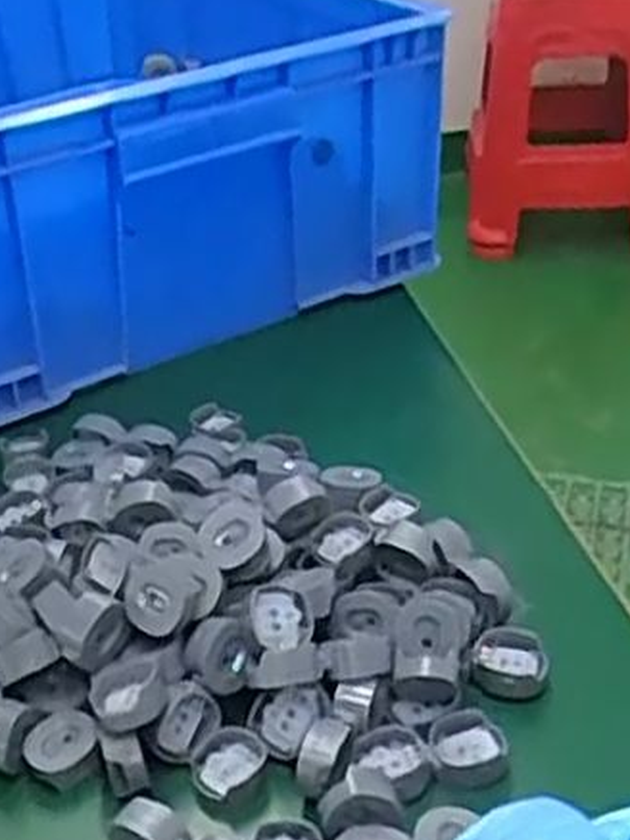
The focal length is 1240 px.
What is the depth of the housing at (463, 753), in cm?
46.8
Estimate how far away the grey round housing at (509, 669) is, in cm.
50.0
